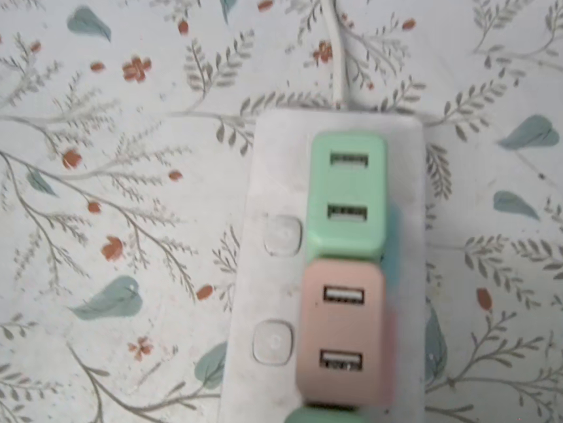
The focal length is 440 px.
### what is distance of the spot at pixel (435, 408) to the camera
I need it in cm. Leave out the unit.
18.6

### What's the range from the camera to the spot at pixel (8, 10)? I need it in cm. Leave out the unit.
27.9

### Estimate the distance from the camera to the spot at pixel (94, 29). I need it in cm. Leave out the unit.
27.0

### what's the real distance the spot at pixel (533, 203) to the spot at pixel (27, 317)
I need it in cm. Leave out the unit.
25.3

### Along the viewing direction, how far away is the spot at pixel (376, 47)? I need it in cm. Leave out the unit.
25.5

